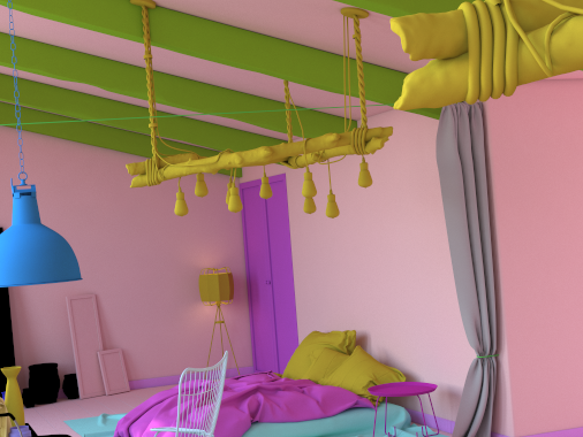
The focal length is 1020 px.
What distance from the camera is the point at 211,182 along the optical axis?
535 inches

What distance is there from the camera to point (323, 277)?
37.3 ft

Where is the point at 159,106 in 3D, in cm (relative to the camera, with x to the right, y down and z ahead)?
(-145, -124, 1119)

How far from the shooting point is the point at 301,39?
25.6ft

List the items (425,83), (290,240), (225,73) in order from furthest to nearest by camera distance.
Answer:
1. (290,240)
2. (225,73)
3. (425,83)

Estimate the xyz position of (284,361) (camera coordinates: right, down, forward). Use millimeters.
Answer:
(-97, 1782, 12687)

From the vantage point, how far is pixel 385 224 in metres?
9.90

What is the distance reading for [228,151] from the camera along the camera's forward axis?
7.08 m

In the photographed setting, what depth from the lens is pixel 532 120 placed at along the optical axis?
27.2ft

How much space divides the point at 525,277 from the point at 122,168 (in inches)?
255

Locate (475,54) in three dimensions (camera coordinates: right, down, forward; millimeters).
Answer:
(353, -316, 1991)

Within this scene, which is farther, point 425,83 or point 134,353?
point 134,353

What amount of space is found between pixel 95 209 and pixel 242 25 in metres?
5.86

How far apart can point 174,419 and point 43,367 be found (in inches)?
149

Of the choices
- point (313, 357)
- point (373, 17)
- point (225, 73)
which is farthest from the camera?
point (313, 357)

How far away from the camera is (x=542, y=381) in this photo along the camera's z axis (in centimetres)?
823

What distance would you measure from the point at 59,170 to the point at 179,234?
176 cm

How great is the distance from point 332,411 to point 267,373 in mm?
1508

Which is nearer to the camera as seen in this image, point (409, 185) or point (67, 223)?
point (409, 185)

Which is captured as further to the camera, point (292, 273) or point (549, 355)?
point (292, 273)

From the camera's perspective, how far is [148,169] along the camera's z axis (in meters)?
7.41

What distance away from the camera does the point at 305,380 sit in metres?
9.90

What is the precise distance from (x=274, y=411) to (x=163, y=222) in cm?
486
